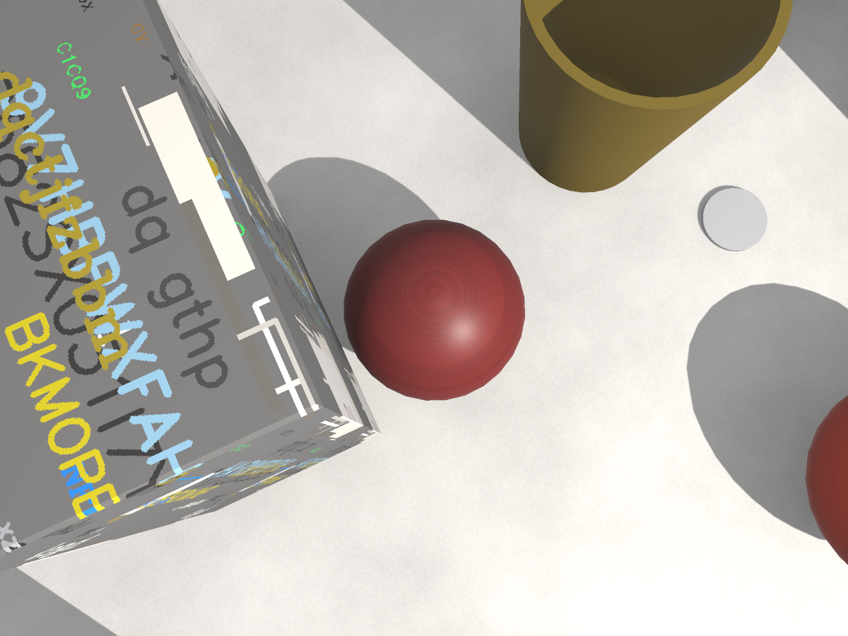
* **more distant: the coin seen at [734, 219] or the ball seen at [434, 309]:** The coin.
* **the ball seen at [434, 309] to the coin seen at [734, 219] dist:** 127 mm.
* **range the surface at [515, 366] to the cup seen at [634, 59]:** 112 mm.
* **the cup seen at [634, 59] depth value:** 288 mm.
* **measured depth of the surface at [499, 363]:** 253 mm.
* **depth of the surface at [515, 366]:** 292 mm.
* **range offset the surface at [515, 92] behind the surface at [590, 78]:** 103 mm.
